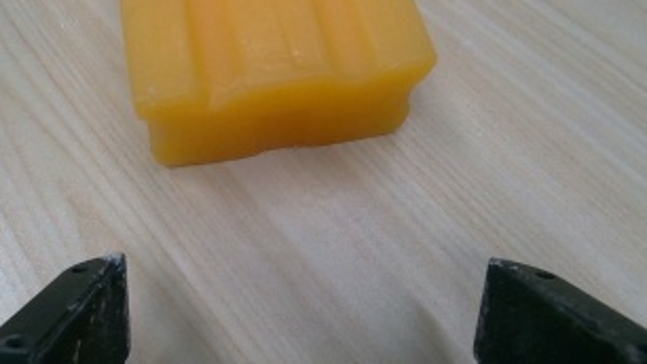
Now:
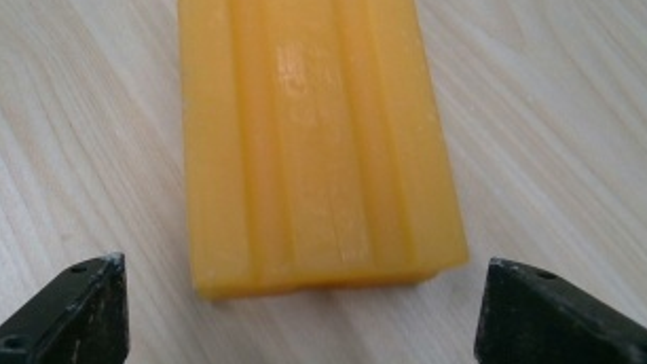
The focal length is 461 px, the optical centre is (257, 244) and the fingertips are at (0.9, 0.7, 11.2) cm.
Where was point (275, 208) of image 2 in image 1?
[219, 26]
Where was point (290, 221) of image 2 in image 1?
[236, 33]
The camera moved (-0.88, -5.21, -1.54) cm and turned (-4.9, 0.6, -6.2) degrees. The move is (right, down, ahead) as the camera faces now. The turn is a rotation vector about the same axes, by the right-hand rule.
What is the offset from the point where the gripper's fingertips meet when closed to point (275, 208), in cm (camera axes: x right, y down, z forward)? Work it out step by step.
In image 1: (219, 26)
Lens distortion: small
With the camera's turn undone = (219, 26) rotated by (4.9, -0.6, 6.2) degrees = (239, -28)
Parallax in y = -28 - 208 = -236 px
Pixels from centre = -28 - 244 = -272 px
Depth = (focal length × move down - pixels from centre × move ahead) / parallax = (461 × (-5.21) - (-272) × (-1.54)) / (-236) = (-2401.81 - 418.88) / (-236) = -2820.69 / (-236) = 12.0 cm
Right of the camera = (x - centre x) × depth / focal length = (275 - 257) × 12.0 / 461 = 0.5 cm
Down from the camera = (y - centre y) × depth / focal length = (208 - 244) × 12.0 / 461 = -0.9 cm
Offset = (right, down, depth) - fingertips = (0.5, -0.9, 12.0) - (0.9, 0.7, 11.2) = (-0.4, -1.6, 0.8) cm
Would closing now pinch that exact spot? maybe
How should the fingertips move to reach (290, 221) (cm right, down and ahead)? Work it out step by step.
In image 1: (236, 33)
Lens distortion: small
With the camera's turn undone = (236, 33) rotated by (4.9, -0.6, 6.2) degrees = (256, -18)
Parallax in y = -18 - 221 = -239 px
Pixels from centre = -18 - 244 = -262 px
Depth = (focal length × move down - pixels from centre × move ahead) / parallax = (461 × (-5.21) - (-262) × (-1.54)) / (-239) = (-2401.81 - 403.48) / (-239) = -2805.29 / (-239) = 11.7 cm
Right of the camera = (x - centre x) × depth / focal length = (290 - 257) × 11.7 / 461 = 0.8 cm
Down from the camera = (y - centre y) × depth / focal length = (221 - 244) × 11.7 / 461 = -0.6 cm
Offset = (right, down, depth) - fingertips = (0.8, -0.6, 11.7) - (0.9, 0.7, 11.2) = (-0.1, -1.3, 0.5) cm
Would closing now pinch that exact spot? maybe
